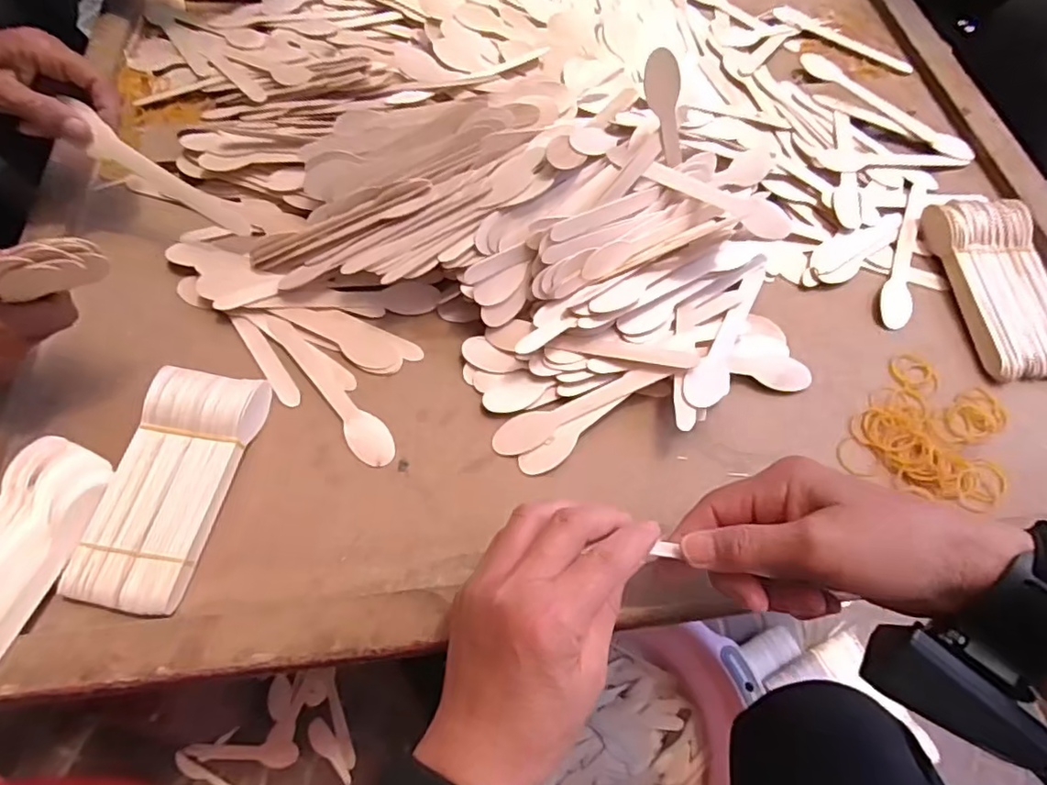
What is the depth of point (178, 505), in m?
0.38
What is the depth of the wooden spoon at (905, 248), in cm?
50.4
